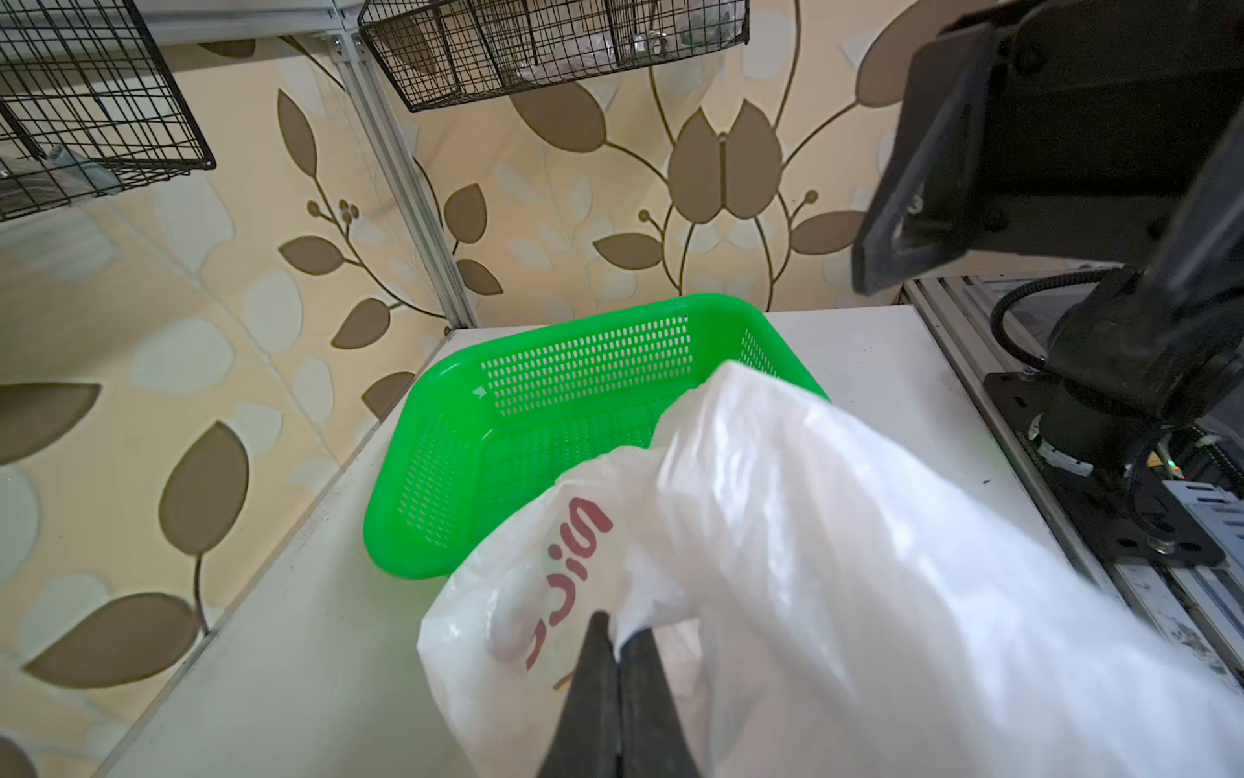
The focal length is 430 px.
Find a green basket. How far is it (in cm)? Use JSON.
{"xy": [551, 395], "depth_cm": 52.1}
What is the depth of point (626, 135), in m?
0.581
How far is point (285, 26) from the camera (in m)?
0.467
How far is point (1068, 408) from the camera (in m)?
0.350
